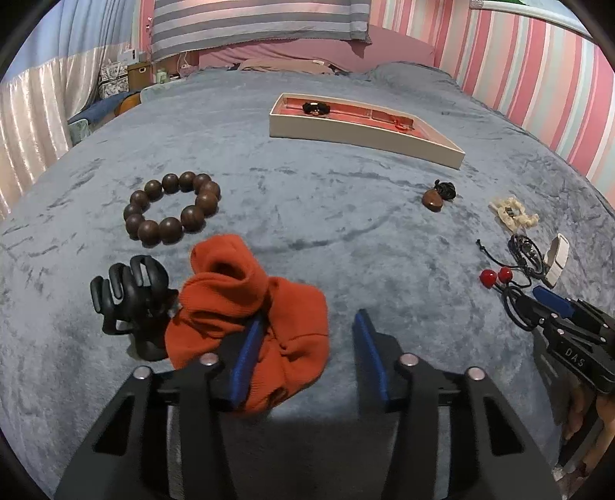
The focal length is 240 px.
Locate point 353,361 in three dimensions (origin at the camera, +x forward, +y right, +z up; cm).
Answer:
(11.5, 2.4, -5.8)

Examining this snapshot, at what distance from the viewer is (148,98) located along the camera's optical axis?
1.227m

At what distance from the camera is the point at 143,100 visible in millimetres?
1216

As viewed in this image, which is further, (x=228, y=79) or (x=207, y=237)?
(x=228, y=79)

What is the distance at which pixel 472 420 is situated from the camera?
4.1cm

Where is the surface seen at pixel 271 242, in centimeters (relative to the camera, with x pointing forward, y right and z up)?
(17.1, -2.6, 0.7)

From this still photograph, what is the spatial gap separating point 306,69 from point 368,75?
1.541 feet

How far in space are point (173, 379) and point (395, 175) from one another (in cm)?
28.9

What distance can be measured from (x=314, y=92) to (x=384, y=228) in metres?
0.694

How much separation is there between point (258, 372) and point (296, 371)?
19 millimetres

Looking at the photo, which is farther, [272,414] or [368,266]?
[368,266]

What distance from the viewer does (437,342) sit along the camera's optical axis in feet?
0.399

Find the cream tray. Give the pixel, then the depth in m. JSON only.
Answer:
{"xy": [365, 131], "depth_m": 0.305}

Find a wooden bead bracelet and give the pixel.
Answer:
(173, 208)

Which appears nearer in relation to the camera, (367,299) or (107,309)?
(107,309)

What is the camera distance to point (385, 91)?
41.20 inches

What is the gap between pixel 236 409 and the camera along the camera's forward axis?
0.060 m

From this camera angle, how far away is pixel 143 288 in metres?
0.089

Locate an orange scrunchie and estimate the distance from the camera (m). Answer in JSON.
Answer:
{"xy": [296, 314], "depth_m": 0.106}

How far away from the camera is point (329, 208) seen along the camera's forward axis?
20.4cm
